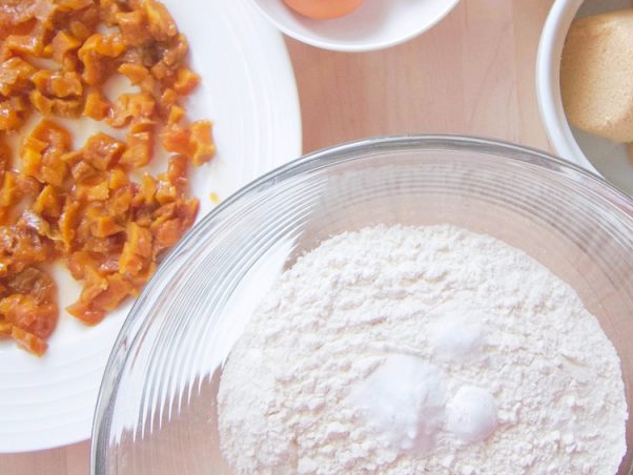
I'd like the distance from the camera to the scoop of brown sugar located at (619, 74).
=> 50.0 cm
